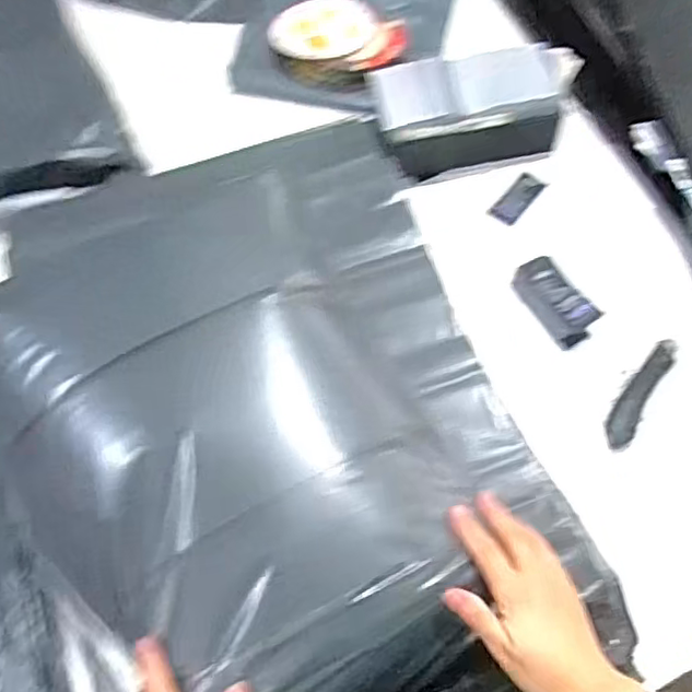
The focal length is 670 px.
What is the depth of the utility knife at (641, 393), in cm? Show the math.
Edge pixels: (669, 339), (609, 448)
True size across the line of sight ≈ 13.0 cm
Size in the image = √((669 - 609)² + (448 - 339)²) = 124 px
Depth = focal length · true size / size in the image = 670 · 13.0 / 124 = 70.2 cm
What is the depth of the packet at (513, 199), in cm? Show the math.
Edge pixels: (536, 176), (498, 220)
True size across the line of sight ≈ 7.1 cm
Size in the image = √((536 - 498)² + (220 - 176)²) = 58 px
Depth = focal length · true size / size in the image = 670 · 7.1 / 58 = 82.0 cm
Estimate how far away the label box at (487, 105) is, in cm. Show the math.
Edge pixels: (374, 105), (581, 67)
True size across the line of sight ≈ 25.6 cm
Size in the image = √((581 - 374)² + (105 - 67)²) = 210 px
Depth = focal length · true size / size in the image = 670 · 25.6 / 210 = 81.7 cm
